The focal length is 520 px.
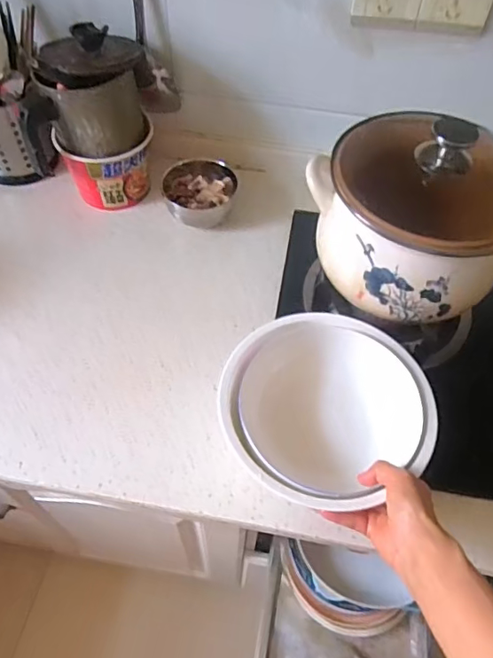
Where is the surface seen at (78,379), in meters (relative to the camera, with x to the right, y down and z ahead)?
(-0.215, 0.064, 0.667)

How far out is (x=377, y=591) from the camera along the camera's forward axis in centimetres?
67.3

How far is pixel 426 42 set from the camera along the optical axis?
714mm

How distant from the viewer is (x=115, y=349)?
27.23 inches

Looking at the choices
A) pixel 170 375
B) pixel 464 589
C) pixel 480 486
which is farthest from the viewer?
pixel 480 486

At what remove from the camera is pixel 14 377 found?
657 mm

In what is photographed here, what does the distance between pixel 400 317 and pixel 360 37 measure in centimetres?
40.6

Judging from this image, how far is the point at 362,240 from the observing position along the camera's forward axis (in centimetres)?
56.5

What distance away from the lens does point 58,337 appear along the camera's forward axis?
70.3cm

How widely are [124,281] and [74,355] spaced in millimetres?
134

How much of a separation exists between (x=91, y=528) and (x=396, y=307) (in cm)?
102.6

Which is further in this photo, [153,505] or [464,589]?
[153,505]

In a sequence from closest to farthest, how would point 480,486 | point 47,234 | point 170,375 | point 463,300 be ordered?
point 463,300 → point 170,375 → point 47,234 → point 480,486

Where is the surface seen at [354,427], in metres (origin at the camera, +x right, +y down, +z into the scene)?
(0.123, 0.113, 0.593)

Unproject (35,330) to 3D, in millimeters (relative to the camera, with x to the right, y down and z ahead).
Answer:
(-287, 2, 706)

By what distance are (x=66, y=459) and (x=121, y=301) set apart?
232mm

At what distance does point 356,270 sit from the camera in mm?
587

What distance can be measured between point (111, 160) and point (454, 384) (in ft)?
2.35

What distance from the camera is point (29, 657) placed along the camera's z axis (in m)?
1.19

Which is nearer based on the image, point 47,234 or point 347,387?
point 347,387

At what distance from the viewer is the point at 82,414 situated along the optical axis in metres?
0.64

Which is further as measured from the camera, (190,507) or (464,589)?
(190,507)

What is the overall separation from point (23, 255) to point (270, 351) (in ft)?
1.46
